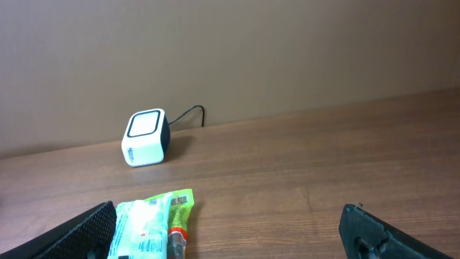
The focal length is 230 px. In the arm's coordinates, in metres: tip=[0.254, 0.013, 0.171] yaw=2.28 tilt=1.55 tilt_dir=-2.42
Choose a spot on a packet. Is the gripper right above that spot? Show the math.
Packet: at (182, 201)
Going straight down, the gripper lands: below the image
Error right in the image: about -0.101 m
Error up in the image: about 0.193 m
Image right, in the arm's axes = (cos(yaw), sin(yaw)) = (cos(2.28), sin(2.28)) = (-0.651, 0.759)
Image up, in the arm's axes = (-sin(yaw), cos(yaw)) = (-0.759, -0.651)
Move = error right * image right + error up * image up = -0.101 * (-0.651, 0.759) + 0.193 * (-0.759, -0.651) = (-0.081, -0.202) m
Target = tip + move = (0.254, 0.013) + (-0.081, -0.202) = (0.173, -0.189) m
Distance to move = sqrt((-0.081)^2 + (-0.202)^2) = 0.218 m
Lined up (within 0.02 m)? 0.218 >= 0.02, so no
